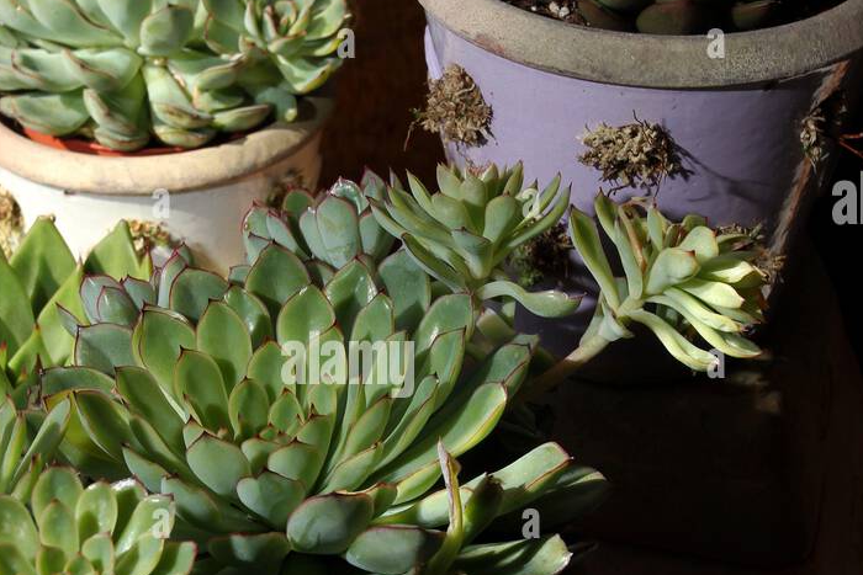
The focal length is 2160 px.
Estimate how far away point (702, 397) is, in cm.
94.5
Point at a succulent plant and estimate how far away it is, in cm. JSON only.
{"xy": [280, 470], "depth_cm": 70.7}
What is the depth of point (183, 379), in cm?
71.9
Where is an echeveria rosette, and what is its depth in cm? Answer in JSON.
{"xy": [318, 447], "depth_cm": 71.4}
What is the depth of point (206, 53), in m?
1.01
